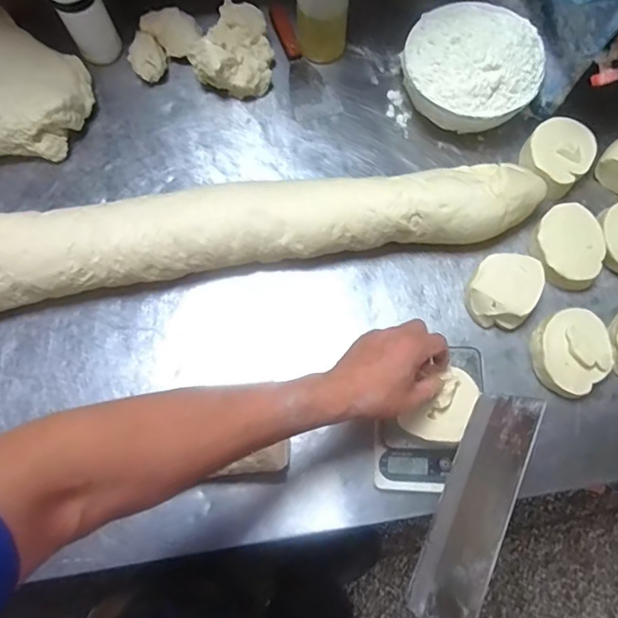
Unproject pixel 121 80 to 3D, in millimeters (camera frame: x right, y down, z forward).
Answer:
(-290, -354, 802)

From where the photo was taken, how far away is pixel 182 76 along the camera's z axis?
78.8 cm

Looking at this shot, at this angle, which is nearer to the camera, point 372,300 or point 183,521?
point 183,521

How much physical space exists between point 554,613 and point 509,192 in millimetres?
1239

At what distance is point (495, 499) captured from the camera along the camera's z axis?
453mm

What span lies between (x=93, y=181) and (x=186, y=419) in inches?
19.99

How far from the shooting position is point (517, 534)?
1.40 m

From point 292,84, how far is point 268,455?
55.0 centimetres

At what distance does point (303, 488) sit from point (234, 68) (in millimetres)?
583

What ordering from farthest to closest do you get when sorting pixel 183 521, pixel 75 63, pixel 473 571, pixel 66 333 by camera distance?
pixel 75 63, pixel 66 333, pixel 183 521, pixel 473 571

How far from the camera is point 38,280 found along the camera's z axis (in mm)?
644

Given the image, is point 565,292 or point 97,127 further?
point 97,127

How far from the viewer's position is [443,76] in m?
0.69

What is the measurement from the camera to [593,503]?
1406 mm

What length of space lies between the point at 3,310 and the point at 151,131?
12.83 inches

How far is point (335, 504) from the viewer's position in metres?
0.64

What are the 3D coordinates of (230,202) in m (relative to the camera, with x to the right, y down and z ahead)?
(-0.097, -0.133, 0.646)

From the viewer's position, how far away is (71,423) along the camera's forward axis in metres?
0.33

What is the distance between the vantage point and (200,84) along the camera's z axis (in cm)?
78.4

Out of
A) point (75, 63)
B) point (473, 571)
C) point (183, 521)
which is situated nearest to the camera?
point (473, 571)

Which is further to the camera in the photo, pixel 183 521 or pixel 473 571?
pixel 183 521

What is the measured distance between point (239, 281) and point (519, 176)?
0.40 metres

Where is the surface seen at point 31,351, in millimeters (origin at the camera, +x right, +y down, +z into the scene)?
(-361, 55, 692)
